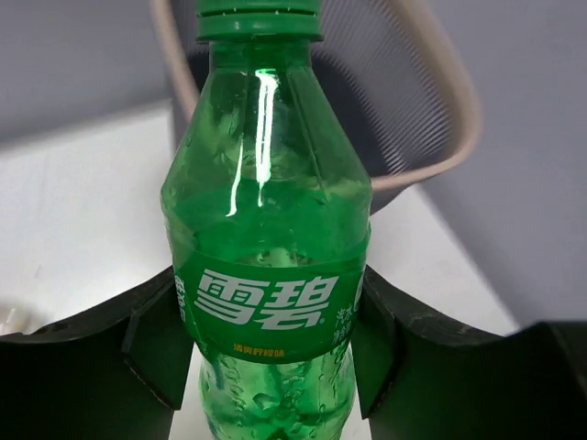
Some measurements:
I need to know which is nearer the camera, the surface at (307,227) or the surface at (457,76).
surface at (307,227)
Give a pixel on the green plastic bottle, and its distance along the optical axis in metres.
(270,230), 0.07 m
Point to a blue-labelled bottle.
not in the image
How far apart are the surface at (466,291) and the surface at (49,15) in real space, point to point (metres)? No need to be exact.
0.70
